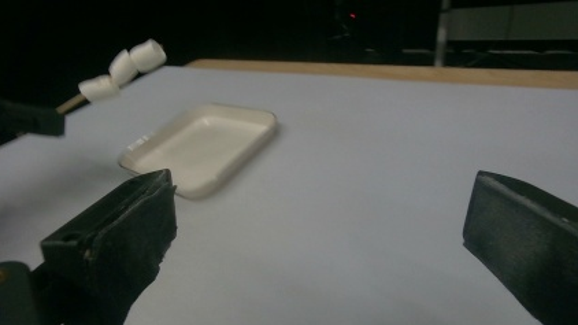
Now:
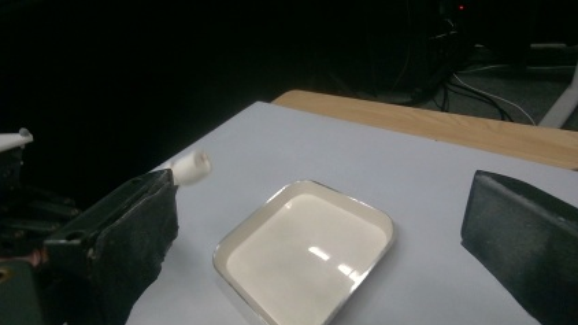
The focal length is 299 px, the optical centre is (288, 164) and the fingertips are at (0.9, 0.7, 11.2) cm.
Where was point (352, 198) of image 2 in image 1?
[248, 109]
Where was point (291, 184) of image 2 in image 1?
[192, 108]
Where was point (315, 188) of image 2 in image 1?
[217, 110]
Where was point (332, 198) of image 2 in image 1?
[232, 115]
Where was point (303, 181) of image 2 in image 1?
[205, 106]
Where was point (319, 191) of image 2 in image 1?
[221, 112]
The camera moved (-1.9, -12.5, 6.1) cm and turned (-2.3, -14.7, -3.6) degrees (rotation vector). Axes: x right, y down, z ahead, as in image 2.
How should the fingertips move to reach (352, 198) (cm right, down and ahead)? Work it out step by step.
Same point in image 1: (248, 109)
Lens distortion: small
With the camera's turn undone = (248, 109) rotated by (2.3, 14.7, 3.6) degrees = (329, 96)
Disparity in y = 96 − 198 = -102 px
Pixels from centre = 96 − 164 = -68 px
Depth = (focal length × move down − pixels from centre × move ahead) ÷ disparity = (299 × (-12.5) − (-68) × 6.1) ÷ (-102) = (-3737.5 − (-414.8)) ÷ (-102) = -3322.7 ÷ (-102) = 32.6 cm
Right of the camera = (x − centre x) × depth ÷ focal length = (352 − 288) × 32.6 ÷ 299 = 7.0 cm
Down from the camera = (y − centre y) × depth ÷ focal length = (198 − 164) × 32.6 ÷ 299 = 3.7 cm
From the fingertips = (right, down, depth) − fingertips = (7.0, 3.7, 32.6) − (0.9, 0.7, 11.2) = (6.1, 3.0, 21.4) cm
Between the fingers? no
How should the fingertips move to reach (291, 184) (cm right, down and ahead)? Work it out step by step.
Same point in image 1: (192, 108)
Lens distortion: small
With the camera's turn undone = (192, 108) rotated by (2.3, 14.7, 3.6) degrees = (275, 95)
Disparity in y = 95 − 184 = -89 px
Pixels from centre = 95 − 164 = -69 px
Depth = (focal length × move down − pixels from centre × move ahead) ÷ disparity = (299 × (-12.5) − (-69) × 6.1) ÷ (-89) = (-3737.5 − (-420.9)) ÷ (-89) = -3316.6 ÷ (-89) = 37.3 cm
Right of the camera = (x − centre x) × depth ÷ focal length = (291 − 288) × 37.3 ÷ 299 = 0.4 cm
Down from the camera = (y − centre y) × depth ÷ focal length = (184 − 164) × 37.3 ÷ 299 = 2.5 cm
From the fingertips = (right, down, depth) − fingertips = (0.4, 2.5, 37.3) − (0.9, 0.7, 11.2) = (-0.5, 1.8, 26.1) cm
Between the fingers? no
